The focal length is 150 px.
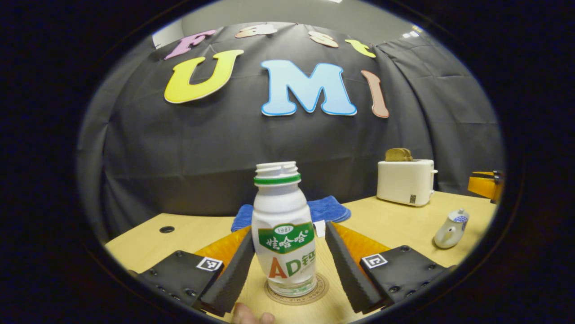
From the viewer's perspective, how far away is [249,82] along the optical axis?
16.76 inches

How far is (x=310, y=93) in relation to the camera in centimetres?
45.5

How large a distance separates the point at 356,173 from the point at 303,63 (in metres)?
0.56

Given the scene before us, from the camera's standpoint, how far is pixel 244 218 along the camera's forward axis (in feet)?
1.22

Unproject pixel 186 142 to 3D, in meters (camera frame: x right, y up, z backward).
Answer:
(-0.342, 0.085, -0.394)

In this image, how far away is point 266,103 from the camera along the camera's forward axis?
1.425 feet

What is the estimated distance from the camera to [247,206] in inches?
17.87

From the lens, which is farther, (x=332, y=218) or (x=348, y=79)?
(x=348, y=79)

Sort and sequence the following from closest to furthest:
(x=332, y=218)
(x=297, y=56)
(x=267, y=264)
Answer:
(x=267, y=264)
(x=332, y=218)
(x=297, y=56)

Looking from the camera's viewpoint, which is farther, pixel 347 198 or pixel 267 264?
pixel 347 198

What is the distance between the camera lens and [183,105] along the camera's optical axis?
38.3cm

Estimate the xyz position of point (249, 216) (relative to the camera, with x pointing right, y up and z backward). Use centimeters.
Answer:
(-11.2, -17.1, -39.1)

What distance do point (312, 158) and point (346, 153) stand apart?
137 mm

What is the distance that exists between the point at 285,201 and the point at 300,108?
0.43 m

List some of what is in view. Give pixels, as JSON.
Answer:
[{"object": "white water bottle", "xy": [282, 234]}, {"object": "teapot", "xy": [451, 229]}, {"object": "round coaster", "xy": [320, 288]}]

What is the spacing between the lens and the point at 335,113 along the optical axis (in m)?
0.47

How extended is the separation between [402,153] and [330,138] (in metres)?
0.27

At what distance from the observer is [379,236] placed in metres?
0.24
